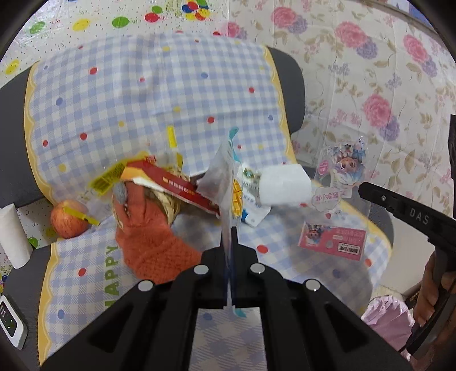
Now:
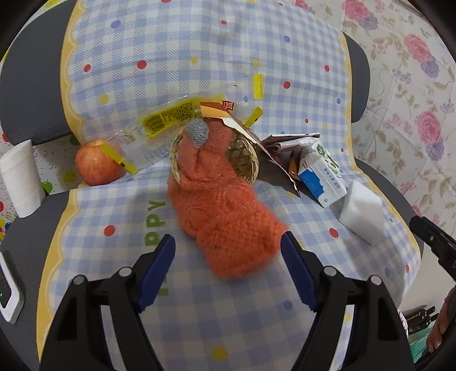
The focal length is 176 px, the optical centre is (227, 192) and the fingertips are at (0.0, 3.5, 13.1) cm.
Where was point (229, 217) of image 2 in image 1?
[152, 252]
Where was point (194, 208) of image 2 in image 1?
[130, 249]
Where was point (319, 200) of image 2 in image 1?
[246, 221]
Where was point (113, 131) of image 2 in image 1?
[75, 192]
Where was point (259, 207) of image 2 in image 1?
[173, 241]
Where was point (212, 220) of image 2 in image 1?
[140, 256]
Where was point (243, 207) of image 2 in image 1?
[162, 243]
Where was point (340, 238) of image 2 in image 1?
[270, 253]
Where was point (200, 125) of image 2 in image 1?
[119, 187]
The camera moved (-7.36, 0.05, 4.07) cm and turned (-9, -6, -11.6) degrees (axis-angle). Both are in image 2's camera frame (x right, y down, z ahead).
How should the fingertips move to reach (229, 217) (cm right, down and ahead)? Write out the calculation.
In image 1: (152, 252)
Lens distortion: too large to triangulate
Depth by eye ≈ 14.7 cm
Right of the camera = (x − centre x) × depth / focal length = (229 − 227) × 14.7 / 176 = 0.2 cm
Down from the camera = (y − centre y) × depth / focal length = (217 − 192) × 14.7 / 176 = 2.1 cm
Offset = (right, down, depth) − fingertips = (0.2, 2.1, 14.7) − (0.0, 3.5, 13.1) = (0.2, -1.4, 1.6) cm
Between the fingers? no
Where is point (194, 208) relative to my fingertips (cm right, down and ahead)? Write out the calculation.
In image 1: (130, 249)
Lens distortion: too large to triangulate
Depth by eye ≈ 15.5 cm
Right of the camera = (x − centre x) × depth / focal length = (194 − 227) × 15.5 / 176 = -2.9 cm
Down from the camera = (y − centre y) × depth / focal length = (208 − 192) × 15.5 / 176 = 1.4 cm
Offset = (right, down, depth) − fingertips = (-2.9, 1.4, 15.5) − (0.0, 3.5, 13.1) = (-2.9, -2.1, 2.4) cm
Between the fingers? no
